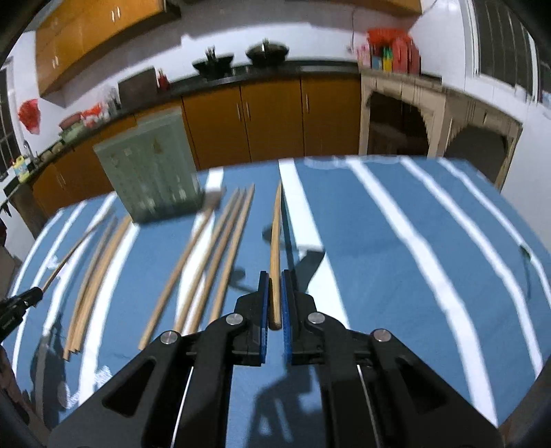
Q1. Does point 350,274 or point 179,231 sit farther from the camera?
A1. When point 350,274 and point 179,231 are compared by camera distance, the farther is point 179,231.

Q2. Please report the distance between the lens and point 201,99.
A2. The image puts point 201,99 at a depth of 1133 millimetres.

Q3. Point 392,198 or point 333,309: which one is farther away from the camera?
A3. Given point 392,198 and point 333,309, the farther one from the lens is point 392,198.

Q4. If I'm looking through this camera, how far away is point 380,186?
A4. The distance from the camera to point 380,186 comes out to 318 millimetres.

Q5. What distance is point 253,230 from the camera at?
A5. From where the picture was taken, point 253,230 is about 266 millimetres away.

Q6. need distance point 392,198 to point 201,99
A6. Measured point to point, point 392,198 and point 201,99 are 1303 millimetres apart.

